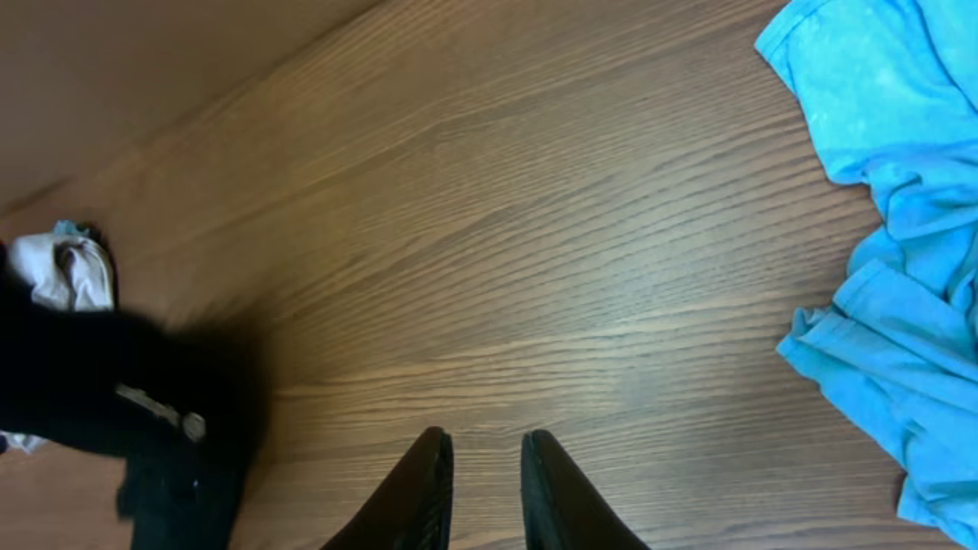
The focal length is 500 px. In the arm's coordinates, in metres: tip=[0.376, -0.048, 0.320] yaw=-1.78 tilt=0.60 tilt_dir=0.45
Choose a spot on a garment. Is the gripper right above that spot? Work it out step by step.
Garment: pixel (874, 58)
Spot straight below the gripper: (646, 331)
Offset right in the image ≈ 0.149 m
Offset up in the image ≈ 0.189 m
Image right, in the arm's axes = (cos(yaw), sin(yaw)) = (cos(-1.78), sin(-1.78)) = (-0.208, -0.978)
Image up, in the arm's axes = (-sin(yaw), cos(yaw)) = (0.978, -0.208)
Move = offset right × image right + offset up × image up = 0.149 × (-0.208, -0.978) + 0.189 × (0.978, -0.208) = (0.154, -0.185) m
Goal = tip + move = (0.376, -0.048) + (0.154, -0.185) = (0.530, -0.233) m
Length of the move = √(0.154² + (-0.185)²) = 0.241 m
Lined up (within 0.02 m)? 0.241 ≥ 0.02, so no
